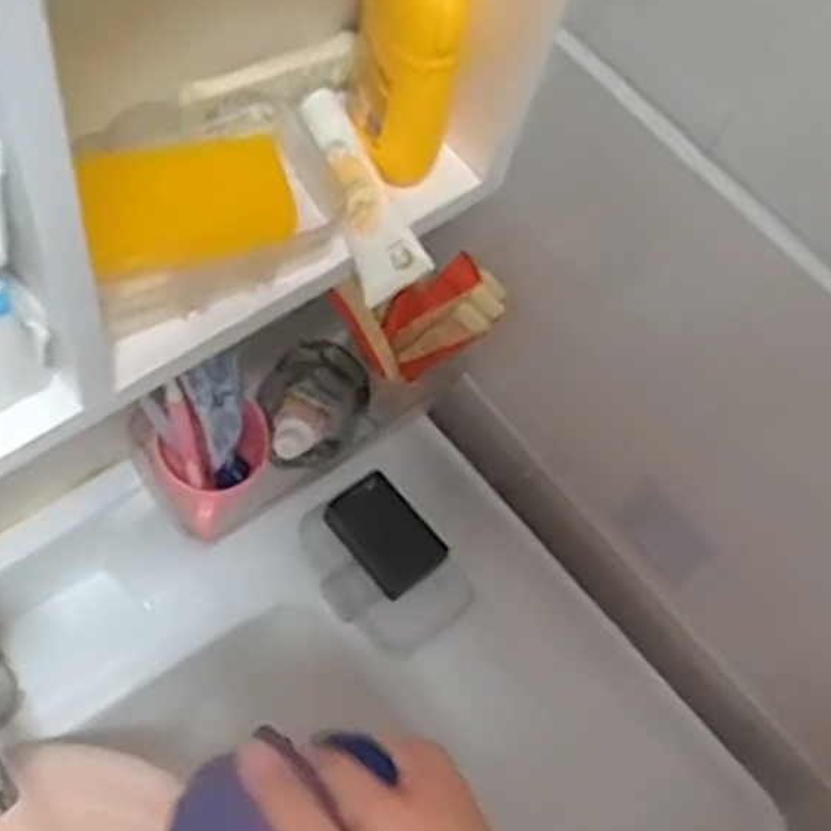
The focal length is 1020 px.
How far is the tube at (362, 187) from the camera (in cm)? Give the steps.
Edge pixels: (300, 105), (403, 290)
Actual size: about 9.8 cm
Size in the image = sqrt((403 - 300)^2 + (290 - 105)^2) = 212 px
Depth = focal length * actual size / size in the image = 1020 * 9.8 / 212 = 47.2 cm
